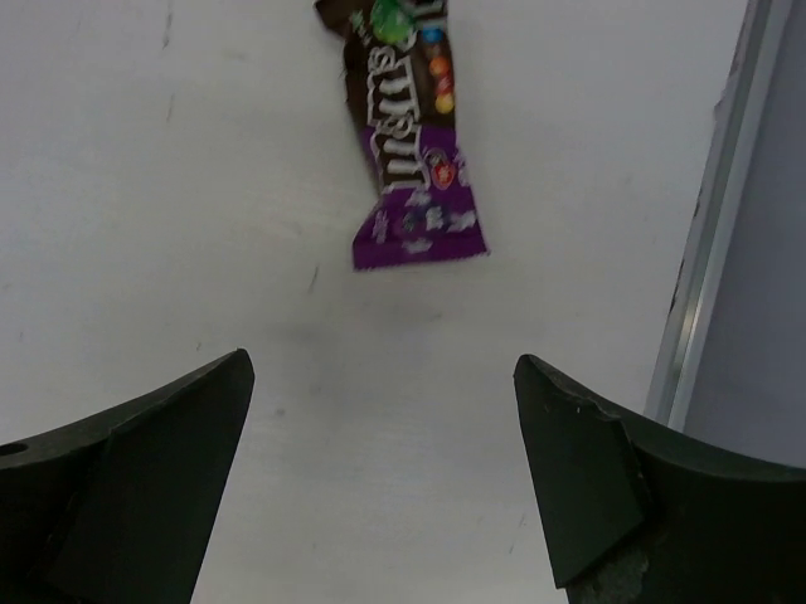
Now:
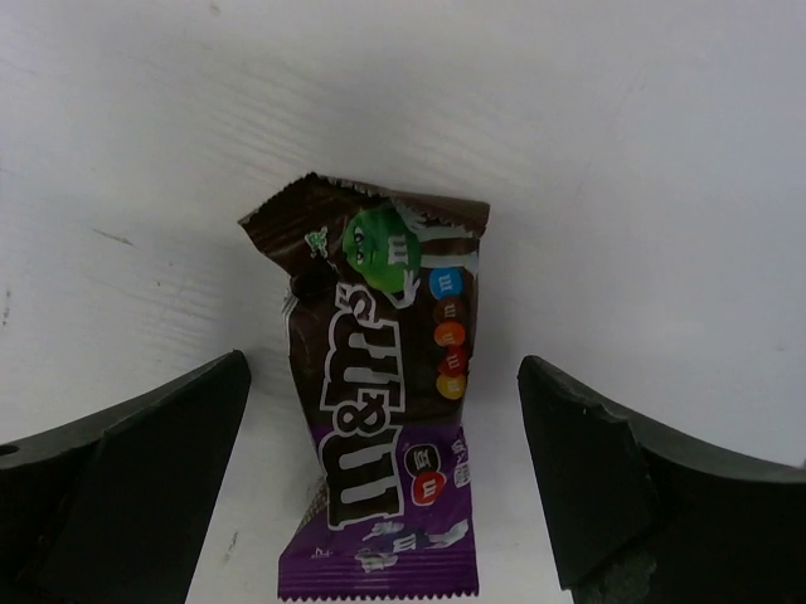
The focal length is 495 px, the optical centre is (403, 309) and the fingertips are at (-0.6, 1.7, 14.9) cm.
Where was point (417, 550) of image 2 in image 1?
[444, 230]
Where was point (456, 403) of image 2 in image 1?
[450, 114]
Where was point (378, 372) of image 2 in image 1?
[400, 101]
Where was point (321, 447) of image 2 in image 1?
[372, 140]
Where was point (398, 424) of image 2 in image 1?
[418, 124]
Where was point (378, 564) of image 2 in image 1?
[419, 248]
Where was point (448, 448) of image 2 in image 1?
[452, 152]
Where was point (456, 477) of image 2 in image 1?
[460, 179]
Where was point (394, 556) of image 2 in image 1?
[430, 241]
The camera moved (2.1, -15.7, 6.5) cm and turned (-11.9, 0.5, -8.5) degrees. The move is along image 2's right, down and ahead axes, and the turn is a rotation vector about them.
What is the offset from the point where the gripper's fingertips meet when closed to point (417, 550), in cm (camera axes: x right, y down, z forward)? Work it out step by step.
Match in image 1: (444, 230)
Lens distortion: small
Corrected for the turn = (444, 230) rotated by (11.9, -0.5, 8.5) degrees = (462, 127)
Shift in y = 127 - 550 = -423 px
Pixels from centre = 127 - 309 = -182 px
Depth = (focal length × move down - pixels from centre × move ahead) / shift = (495 × (-15.7) - (-182) × 6.5) / (-423) = (-7771.5 - (-1183)) / (-423) = -6588.5 / (-423) = 15.6 cm
Right of the camera = (x - centre x) × depth / focal length = (417 - 403) × 15.6 / 495 = 0.4 cm
Down from the camera = (y - centre y) × depth / focal length = (550 - 309) × 15.6 / 495 = 7.6 cm
Offset = (right, down, depth) - fingertips = (0.4, 7.6, 15.6) - (-0.6, 1.7, 14.9) = (1.0, 5.9, 0.7) cm
Between the fingers? no
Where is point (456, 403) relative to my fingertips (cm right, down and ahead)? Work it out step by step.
Match in image 1: (450, 114)
Lens distortion: small
Corrected for the turn = (450, 114) rotated by (11.9, -0.5, 8.5) degrees = (490, -6)
Shift in y = -6 - 403 = -409 px
Pixels from centre = -6 - 309 = -315 px
Depth = (focal length × move down - pixels from centre × move ahead) / shift = (495 × (-15.7) - (-315) × 6.5) / (-409) = (-7771.5 - (-2047.5)) / (-409) = -5724 / (-409) = 14.0 cm
Right of the camera = (x - centre x) × depth / focal length = (456 - 403) × 14.0 / 495 = 1.5 cm
Down from the camera = (y - centre y) × depth / focal length = (403 - 309) × 14.0 / 495 = 2.7 cm
Offset = (right, down, depth) - fingertips = (1.5, 2.7, 14.0) - (-0.6, 1.7, 14.9) = (2.1, 1.0, -0.9) cm
Between the fingers? maybe
